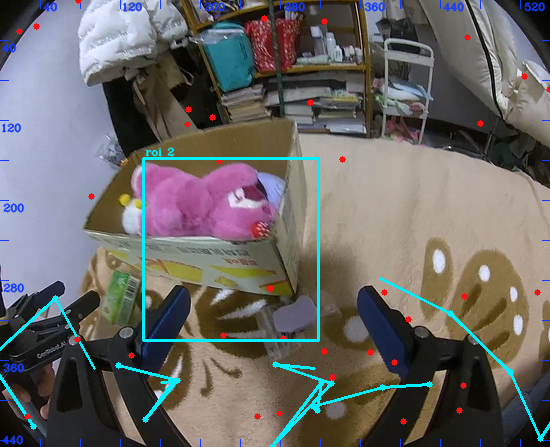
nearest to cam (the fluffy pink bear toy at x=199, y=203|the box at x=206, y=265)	The fluffy pink bear toy
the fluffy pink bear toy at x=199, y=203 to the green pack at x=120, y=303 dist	20 centimeters
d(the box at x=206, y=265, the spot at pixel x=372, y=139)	35 centimeters
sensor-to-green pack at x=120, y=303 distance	21 centimeters
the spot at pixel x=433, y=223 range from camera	21 centimeters
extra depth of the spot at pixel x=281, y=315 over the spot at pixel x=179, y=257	3 centimeters
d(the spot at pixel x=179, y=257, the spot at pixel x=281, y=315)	11 centimeters
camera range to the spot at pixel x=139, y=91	64 centimeters
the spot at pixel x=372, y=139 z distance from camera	34 centimeters
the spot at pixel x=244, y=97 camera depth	81 centimeters
